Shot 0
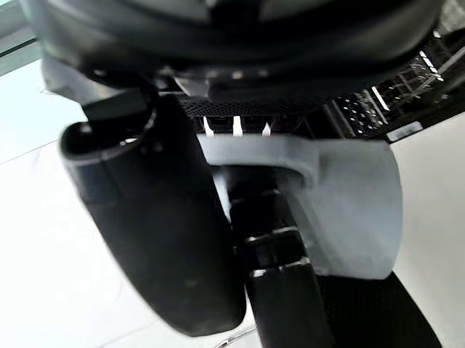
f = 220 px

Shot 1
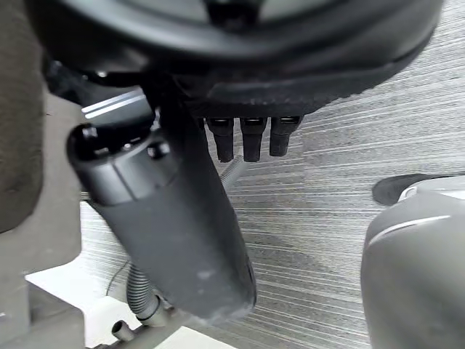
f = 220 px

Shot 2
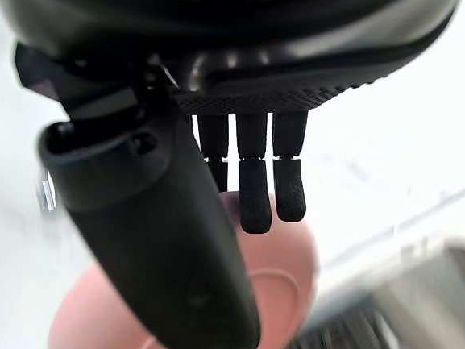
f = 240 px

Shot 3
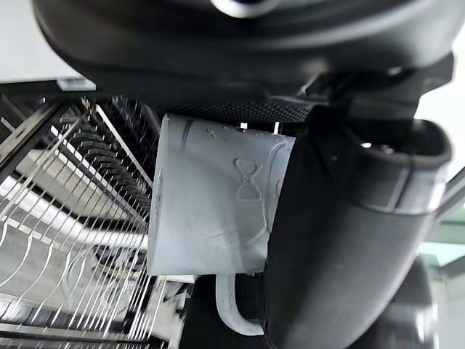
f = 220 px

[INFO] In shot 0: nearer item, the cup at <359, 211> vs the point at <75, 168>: The point at <75, 168>
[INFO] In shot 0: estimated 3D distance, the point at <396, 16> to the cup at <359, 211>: 7 cm
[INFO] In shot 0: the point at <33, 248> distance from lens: 51 cm
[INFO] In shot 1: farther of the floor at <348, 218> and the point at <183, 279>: The floor at <348, 218>
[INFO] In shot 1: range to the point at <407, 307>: 17 cm
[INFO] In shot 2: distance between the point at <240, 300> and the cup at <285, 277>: 9 cm
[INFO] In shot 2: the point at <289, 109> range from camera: 8 cm
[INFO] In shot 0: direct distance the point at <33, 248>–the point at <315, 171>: 69 cm
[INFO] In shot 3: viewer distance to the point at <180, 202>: 8 cm
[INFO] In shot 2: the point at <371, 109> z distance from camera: 41 cm
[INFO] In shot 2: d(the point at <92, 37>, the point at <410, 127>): 47 cm
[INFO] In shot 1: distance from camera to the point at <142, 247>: 6 cm
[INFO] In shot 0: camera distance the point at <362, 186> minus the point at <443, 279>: -21 cm
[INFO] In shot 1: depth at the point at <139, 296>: 37 cm
